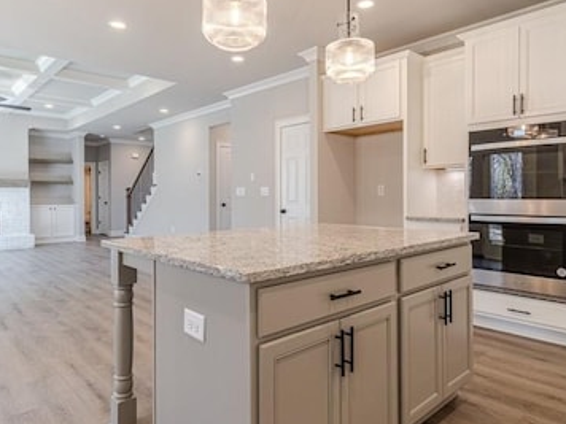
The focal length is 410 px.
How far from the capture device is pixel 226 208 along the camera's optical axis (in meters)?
7.69

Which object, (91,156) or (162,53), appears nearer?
(162,53)

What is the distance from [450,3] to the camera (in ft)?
11.3

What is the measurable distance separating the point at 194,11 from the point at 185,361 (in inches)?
122

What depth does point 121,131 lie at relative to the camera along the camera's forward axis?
32.6 feet

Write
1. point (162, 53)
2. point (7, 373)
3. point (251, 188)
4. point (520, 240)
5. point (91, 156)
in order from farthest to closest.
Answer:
point (91, 156)
point (251, 188)
point (162, 53)
point (520, 240)
point (7, 373)

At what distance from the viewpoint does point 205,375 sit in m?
1.43

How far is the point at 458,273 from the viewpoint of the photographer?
2209 mm

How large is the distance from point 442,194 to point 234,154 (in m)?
3.21

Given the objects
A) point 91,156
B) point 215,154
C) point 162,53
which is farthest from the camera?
point 91,156

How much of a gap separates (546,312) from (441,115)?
1.91m

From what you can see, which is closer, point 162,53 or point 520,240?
point 520,240

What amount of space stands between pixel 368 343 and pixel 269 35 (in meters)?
3.38

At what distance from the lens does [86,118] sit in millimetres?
8829

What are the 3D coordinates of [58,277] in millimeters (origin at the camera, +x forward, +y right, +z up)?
(5930, -3232, -921)

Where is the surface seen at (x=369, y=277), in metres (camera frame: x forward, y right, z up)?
(1.64, 0.34, -0.25)

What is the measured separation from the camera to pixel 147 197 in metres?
9.37

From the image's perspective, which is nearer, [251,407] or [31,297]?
[251,407]

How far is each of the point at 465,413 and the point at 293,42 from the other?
3589 mm

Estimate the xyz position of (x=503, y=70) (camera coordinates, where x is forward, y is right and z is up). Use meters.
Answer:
(3.33, 1.78, 1.15)

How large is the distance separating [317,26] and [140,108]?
4597 mm

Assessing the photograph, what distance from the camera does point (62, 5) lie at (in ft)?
11.1

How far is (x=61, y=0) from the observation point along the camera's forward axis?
331cm
